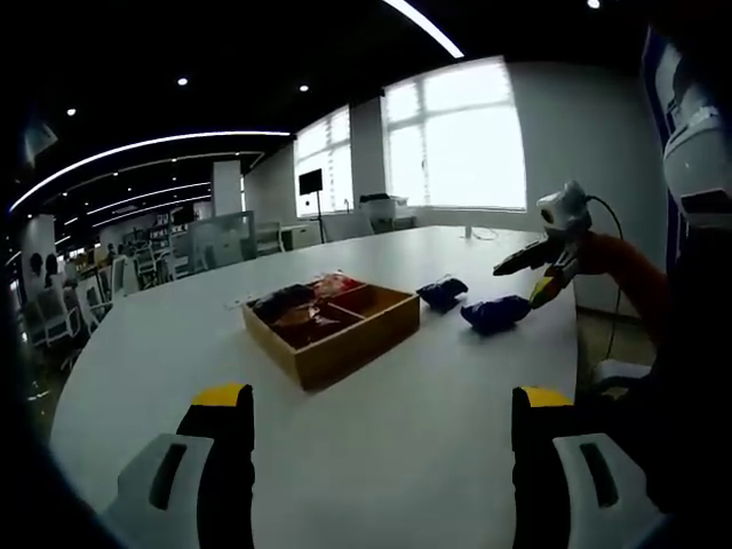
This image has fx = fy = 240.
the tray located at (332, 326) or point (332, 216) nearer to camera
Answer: the tray located at (332, 326)
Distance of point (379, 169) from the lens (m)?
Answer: 2.9 meters
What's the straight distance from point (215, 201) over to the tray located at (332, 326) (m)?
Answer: 5.7 meters
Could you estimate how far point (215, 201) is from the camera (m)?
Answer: 4.3 meters
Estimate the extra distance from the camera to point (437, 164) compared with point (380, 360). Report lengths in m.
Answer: 2.2 meters
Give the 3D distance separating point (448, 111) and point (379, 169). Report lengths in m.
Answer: 1.2 meters
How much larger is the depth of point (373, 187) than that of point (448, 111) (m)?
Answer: 1.0 meters
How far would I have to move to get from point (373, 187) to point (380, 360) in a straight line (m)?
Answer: 3.1 meters
